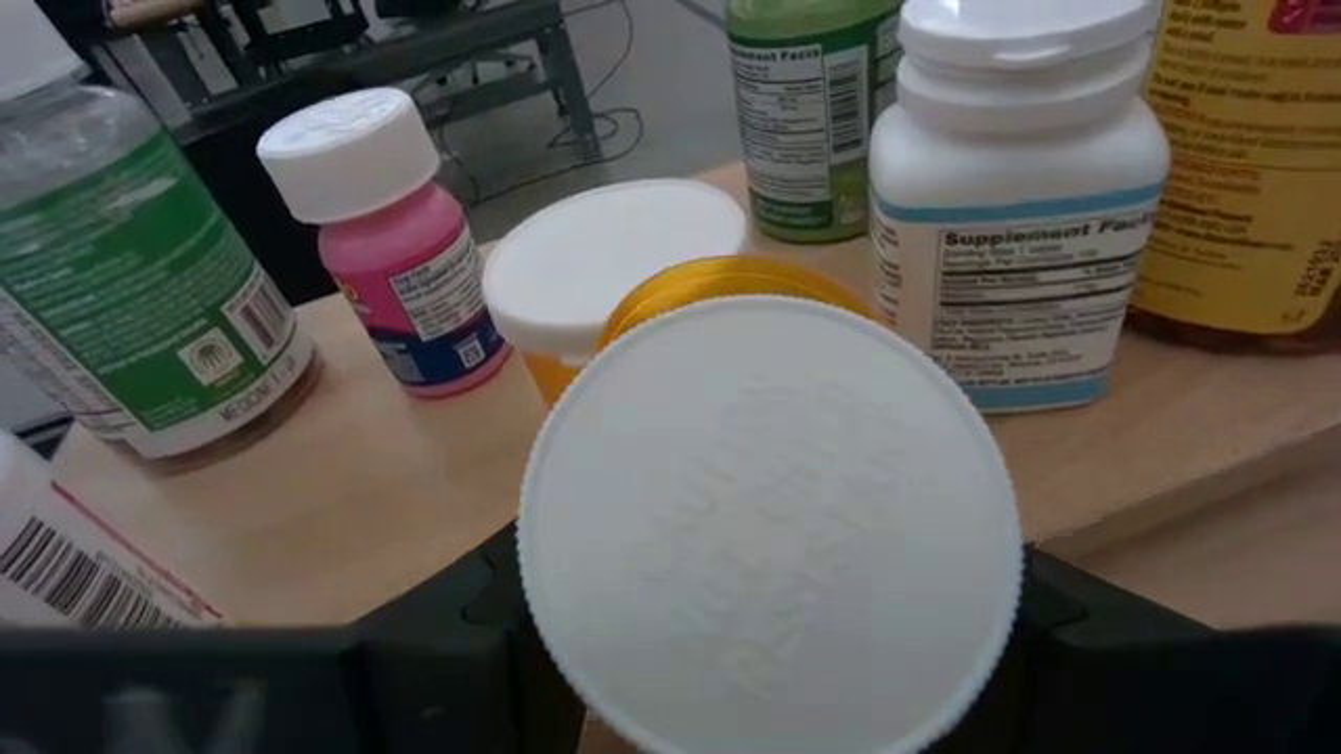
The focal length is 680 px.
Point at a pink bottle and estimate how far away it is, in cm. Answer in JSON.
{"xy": [399, 250], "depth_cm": 16.7}
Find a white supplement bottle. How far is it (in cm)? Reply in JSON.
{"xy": [1025, 189], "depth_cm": 11.5}
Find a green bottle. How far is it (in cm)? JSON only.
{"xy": [807, 105], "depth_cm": 18.9}
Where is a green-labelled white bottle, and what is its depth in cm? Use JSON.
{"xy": [126, 250], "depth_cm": 16.2}
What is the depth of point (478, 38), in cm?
227.5
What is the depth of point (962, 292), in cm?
13.2
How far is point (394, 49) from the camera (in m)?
2.22
